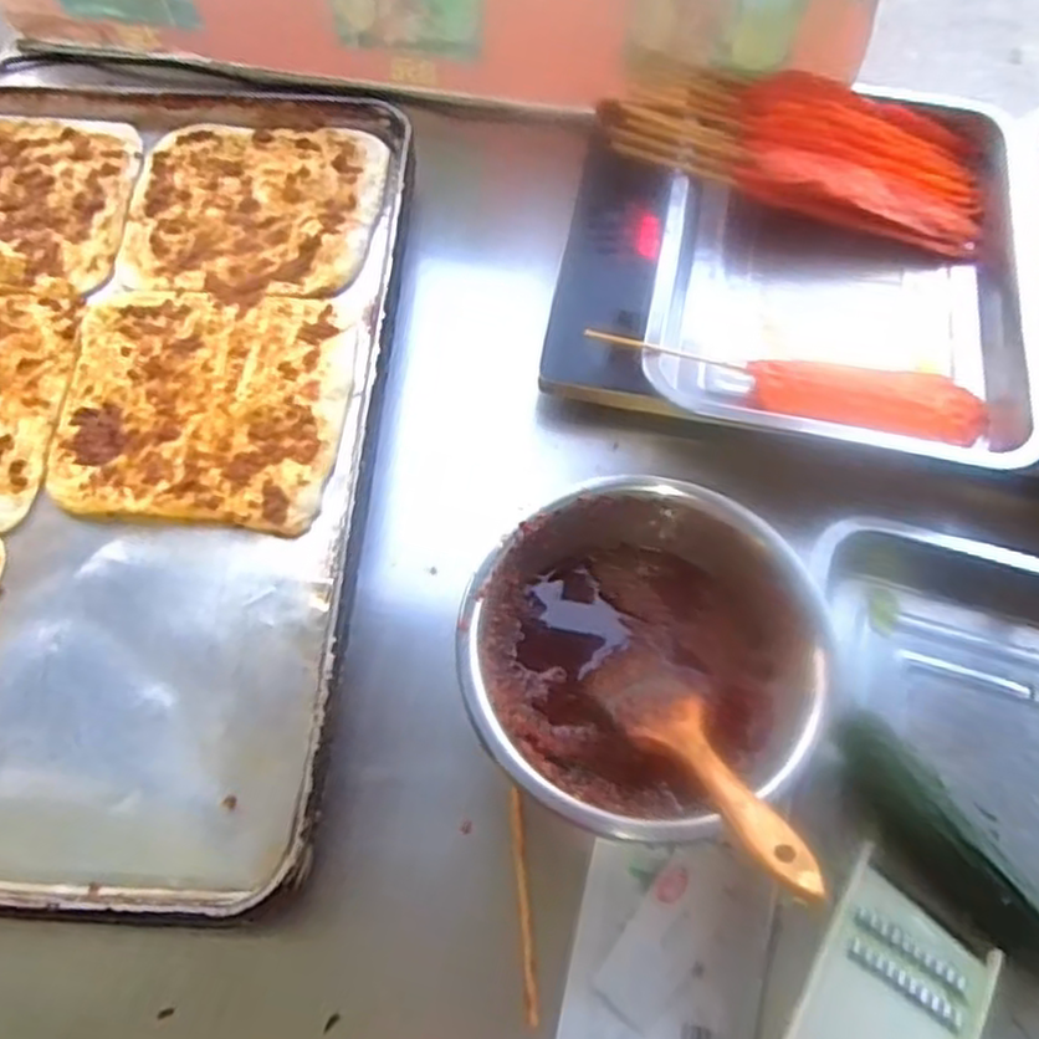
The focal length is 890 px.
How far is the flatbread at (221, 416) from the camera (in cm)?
60.3
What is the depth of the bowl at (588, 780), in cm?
50.9
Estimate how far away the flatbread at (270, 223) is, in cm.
68.9
